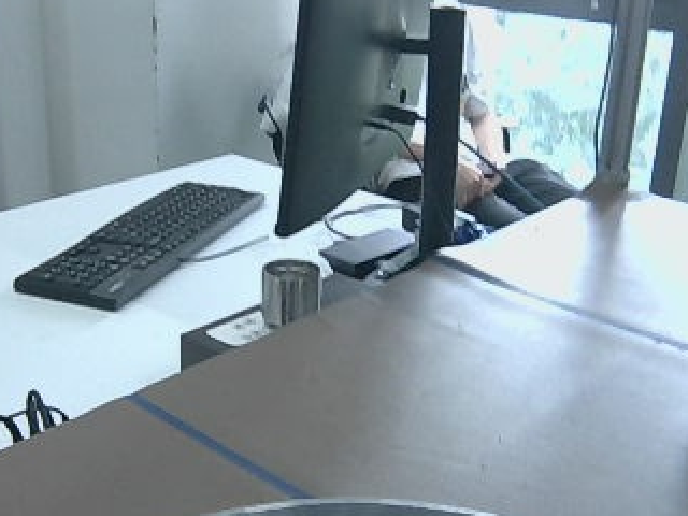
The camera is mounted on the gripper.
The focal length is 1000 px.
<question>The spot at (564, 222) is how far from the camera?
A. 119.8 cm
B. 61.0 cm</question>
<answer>A. 119.8 cm</answer>
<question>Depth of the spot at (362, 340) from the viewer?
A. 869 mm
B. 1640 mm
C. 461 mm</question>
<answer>A. 869 mm</answer>
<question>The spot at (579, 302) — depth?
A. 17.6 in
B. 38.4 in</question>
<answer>B. 38.4 in</answer>
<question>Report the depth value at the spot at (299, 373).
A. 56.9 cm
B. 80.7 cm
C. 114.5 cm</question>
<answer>B. 80.7 cm</answer>
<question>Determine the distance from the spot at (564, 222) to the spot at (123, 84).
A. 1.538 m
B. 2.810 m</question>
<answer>A. 1.538 m</answer>
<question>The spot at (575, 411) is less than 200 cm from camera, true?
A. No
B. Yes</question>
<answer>B. Yes</answer>
